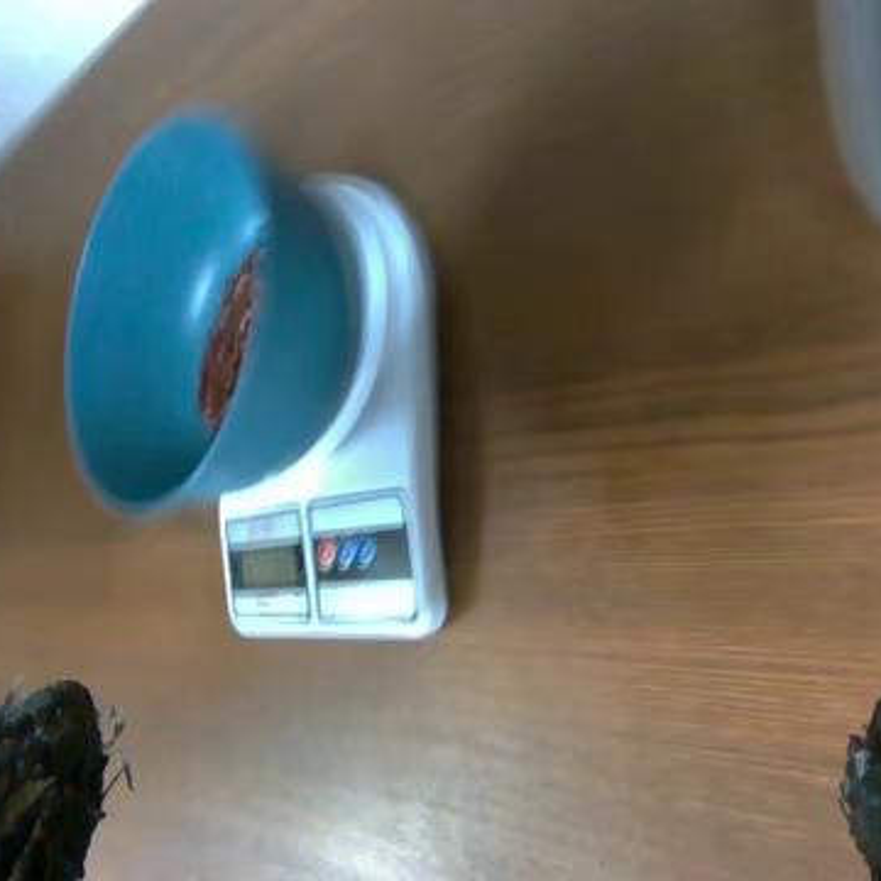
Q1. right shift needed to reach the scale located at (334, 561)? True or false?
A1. false

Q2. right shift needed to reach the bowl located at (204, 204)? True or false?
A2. false

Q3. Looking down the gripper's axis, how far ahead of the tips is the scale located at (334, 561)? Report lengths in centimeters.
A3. 23.9 cm

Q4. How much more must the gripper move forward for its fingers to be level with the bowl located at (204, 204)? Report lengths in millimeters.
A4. 323 mm

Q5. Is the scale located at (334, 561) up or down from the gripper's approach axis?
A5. down

